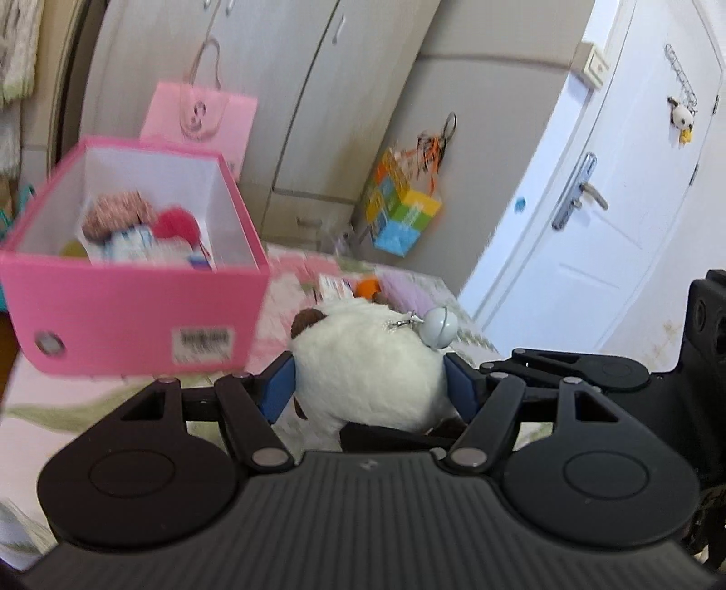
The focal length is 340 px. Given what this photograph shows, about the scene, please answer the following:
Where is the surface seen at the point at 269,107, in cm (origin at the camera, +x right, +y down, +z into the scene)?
(-31.5, -56.4, 95.2)

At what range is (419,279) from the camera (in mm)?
595

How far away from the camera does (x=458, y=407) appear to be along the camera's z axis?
0.406 feet

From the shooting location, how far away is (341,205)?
1.312m

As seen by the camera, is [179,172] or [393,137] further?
[393,137]

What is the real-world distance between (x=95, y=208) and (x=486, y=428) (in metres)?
0.436

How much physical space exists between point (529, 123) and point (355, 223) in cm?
81.2

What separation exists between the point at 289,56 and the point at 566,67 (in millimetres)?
800

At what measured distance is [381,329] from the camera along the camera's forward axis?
0.141 meters

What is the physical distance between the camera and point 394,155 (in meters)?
0.977

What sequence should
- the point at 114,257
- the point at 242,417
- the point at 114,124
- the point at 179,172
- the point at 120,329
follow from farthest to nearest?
the point at 114,124, the point at 179,172, the point at 114,257, the point at 120,329, the point at 242,417

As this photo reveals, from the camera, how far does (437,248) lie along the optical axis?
0.899 m

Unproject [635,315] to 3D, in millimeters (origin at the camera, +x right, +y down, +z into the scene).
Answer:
(1192, 144, 1153)

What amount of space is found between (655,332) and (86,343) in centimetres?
169.8

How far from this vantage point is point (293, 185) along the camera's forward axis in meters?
1.164

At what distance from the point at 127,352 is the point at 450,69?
1146 mm

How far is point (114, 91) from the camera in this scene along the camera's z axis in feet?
2.200

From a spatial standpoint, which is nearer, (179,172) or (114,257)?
(114,257)

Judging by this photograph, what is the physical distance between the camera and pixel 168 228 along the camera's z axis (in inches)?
12.90

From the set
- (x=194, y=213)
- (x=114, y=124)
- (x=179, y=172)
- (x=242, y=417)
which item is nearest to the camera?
(x=242, y=417)

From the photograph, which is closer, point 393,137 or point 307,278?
point 307,278

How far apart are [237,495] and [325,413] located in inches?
3.54

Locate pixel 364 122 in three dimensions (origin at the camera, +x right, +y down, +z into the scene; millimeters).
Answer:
(-14, -583, 1134)
